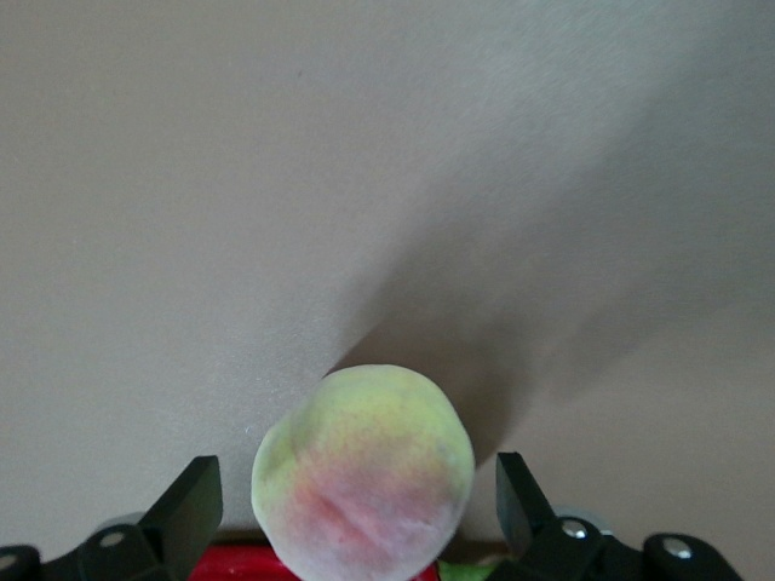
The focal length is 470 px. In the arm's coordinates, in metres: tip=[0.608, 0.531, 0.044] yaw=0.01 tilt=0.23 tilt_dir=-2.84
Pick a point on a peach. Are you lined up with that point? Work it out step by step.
Peach: pixel (361, 473)
Spot straight below the gripper: (359, 462)
Gap right in the image ≈ 0.004 m
Gap up in the image ≈ 0.004 m
Image right, in the arm's axes = (cos(yaw), sin(yaw)) = (cos(0.01), sin(0.01)) = (1.000, 0.010)
Image up, in the arm's axes = (-sin(yaw), cos(yaw)) = (-0.010, 1.000)
Move = gap right × image right + gap up × image up = 0.004 × (1.000, 0.010) + 0.004 × (-0.010, 1.000) = (0.004, 0.004) m
New position = tip + move = (0.608, 0.531) + (0.004, 0.004) = (0.612, 0.535) m
Distance to move = √(0.004² + 0.004²) = 0.006 m
Lined up (within 0.02 m)? 0.006 < 0.02, so yes
